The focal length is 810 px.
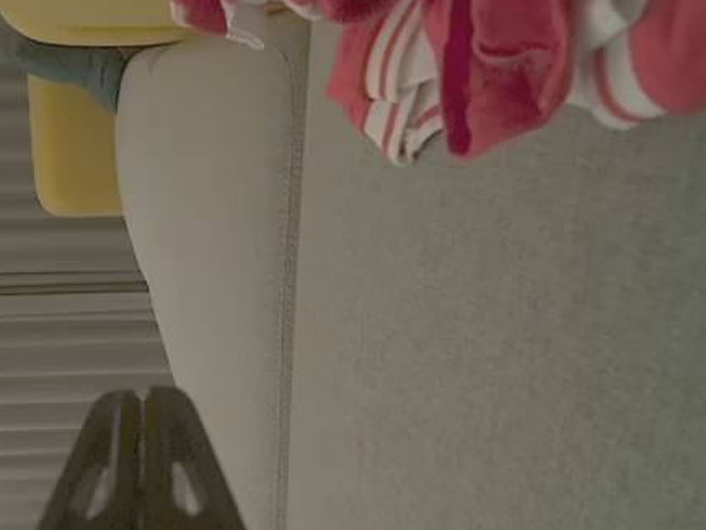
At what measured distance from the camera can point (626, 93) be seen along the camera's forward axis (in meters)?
0.16

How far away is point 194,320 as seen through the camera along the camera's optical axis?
0.88m

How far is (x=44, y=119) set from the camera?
2.71m

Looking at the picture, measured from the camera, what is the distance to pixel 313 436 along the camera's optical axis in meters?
0.39

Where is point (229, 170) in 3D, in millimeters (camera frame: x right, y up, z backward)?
(-112, 87, -742)

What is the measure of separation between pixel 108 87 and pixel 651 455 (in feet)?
7.81

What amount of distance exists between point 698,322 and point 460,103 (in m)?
0.06

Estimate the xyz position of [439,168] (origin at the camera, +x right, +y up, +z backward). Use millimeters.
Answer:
(24, 28, -258)

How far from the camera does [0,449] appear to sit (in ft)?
12.63

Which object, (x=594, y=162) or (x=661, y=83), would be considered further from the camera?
(x=594, y=162)

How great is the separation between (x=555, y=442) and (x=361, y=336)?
124mm

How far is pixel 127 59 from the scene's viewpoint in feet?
7.62

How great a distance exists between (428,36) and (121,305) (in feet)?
12.39

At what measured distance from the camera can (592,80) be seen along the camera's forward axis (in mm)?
170

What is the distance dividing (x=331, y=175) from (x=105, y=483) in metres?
0.29

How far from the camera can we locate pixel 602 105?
0.559 feet

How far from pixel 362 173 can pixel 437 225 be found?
6.8 centimetres

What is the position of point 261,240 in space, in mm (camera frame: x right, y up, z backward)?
(-75, 21, -674)

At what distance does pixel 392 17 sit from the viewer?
0.793ft
